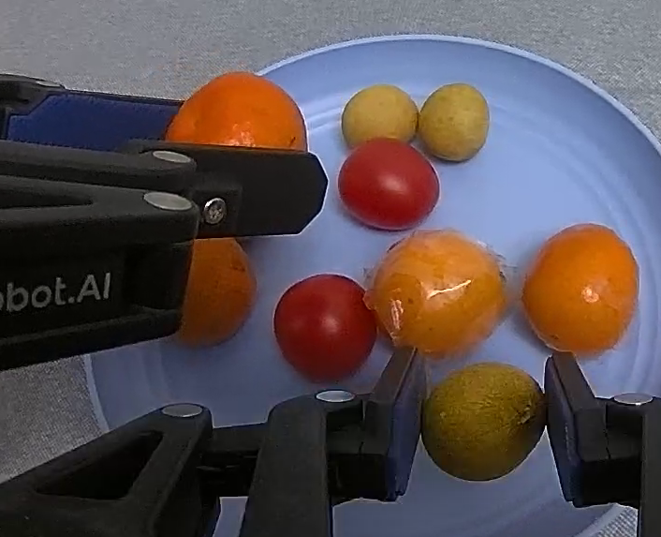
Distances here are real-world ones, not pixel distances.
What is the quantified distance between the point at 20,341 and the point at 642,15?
0.944 feet

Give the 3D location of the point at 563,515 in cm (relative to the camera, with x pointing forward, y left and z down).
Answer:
(17.4, -6.0, 6.8)

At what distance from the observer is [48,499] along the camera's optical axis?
74 mm

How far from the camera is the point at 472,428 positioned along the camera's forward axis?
0.128 metres

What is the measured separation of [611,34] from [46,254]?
26.6 cm

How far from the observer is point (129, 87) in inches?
12.64

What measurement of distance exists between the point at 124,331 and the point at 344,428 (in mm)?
35

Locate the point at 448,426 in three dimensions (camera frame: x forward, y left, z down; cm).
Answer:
(13.0, -2.1, 3.0)

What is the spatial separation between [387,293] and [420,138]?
0.077 m

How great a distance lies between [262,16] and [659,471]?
0.300 meters

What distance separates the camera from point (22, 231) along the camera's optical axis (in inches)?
3.02

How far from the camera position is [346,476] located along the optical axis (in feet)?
0.323

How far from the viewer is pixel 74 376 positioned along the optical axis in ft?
0.807

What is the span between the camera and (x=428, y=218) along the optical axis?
0.243 m

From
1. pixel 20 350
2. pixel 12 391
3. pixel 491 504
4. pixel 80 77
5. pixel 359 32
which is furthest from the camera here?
pixel 80 77

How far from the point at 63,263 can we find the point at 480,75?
8.03 inches

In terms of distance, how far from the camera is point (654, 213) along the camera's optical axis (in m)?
0.210

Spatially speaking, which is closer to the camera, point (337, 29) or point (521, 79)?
point (521, 79)

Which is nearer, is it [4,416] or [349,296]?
[349,296]

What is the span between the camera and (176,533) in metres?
0.076

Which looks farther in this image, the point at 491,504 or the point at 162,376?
the point at 162,376

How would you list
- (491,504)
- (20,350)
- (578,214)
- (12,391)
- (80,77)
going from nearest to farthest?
(20,350), (491,504), (578,214), (12,391), (80,77)

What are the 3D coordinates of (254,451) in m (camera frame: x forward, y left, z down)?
(0.093, 0.011, 0.025)
